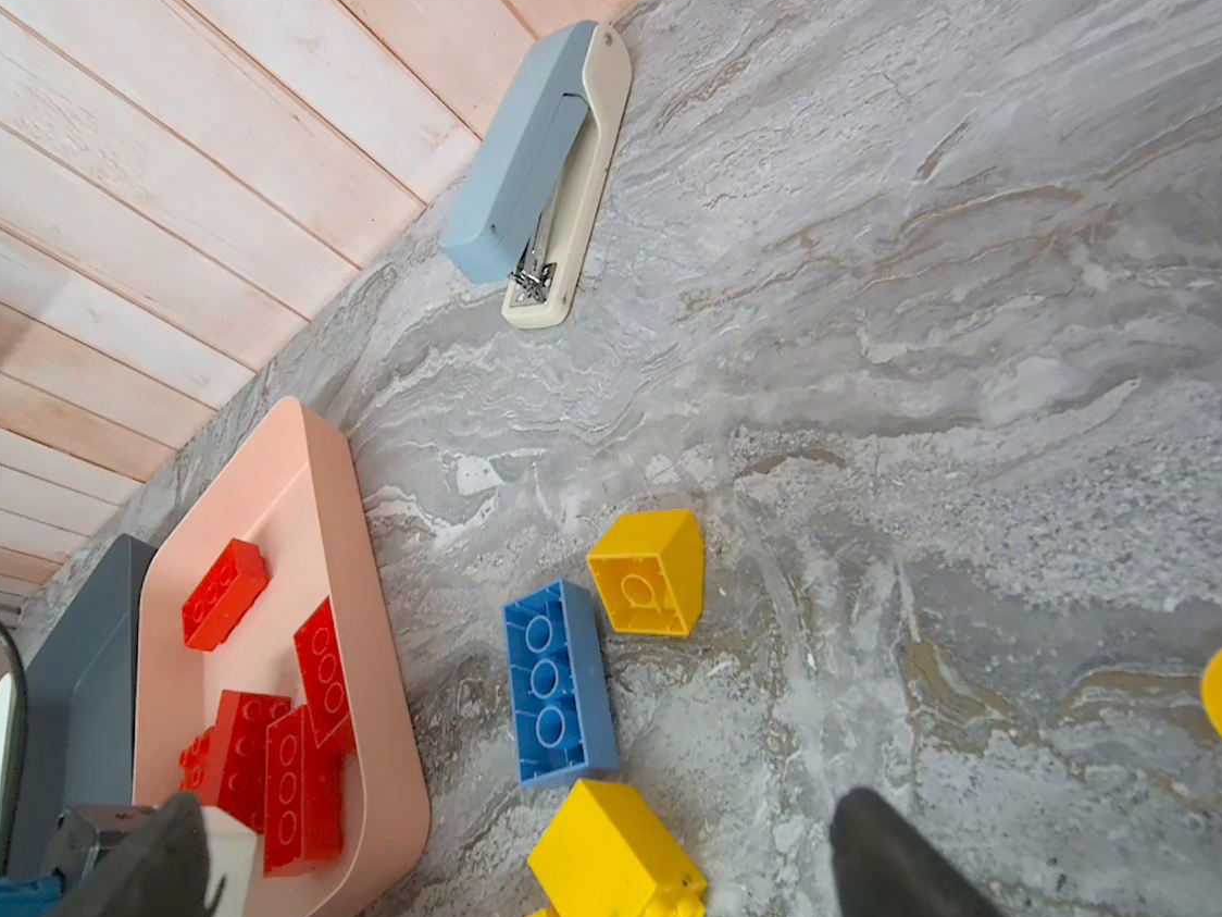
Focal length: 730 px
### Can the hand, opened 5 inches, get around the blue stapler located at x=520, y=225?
Yep.

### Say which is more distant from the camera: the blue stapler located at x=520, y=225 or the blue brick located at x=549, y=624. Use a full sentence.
From the camera's viewpoint, the farther of the blue stapler located at x=520, y=225 and the blue brick located at x=549, y=624 is the blue stapler.

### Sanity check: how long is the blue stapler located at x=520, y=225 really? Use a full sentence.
The object referred to as the blue stapler located at x=520, y=225 is roughly 5.5 inches long.

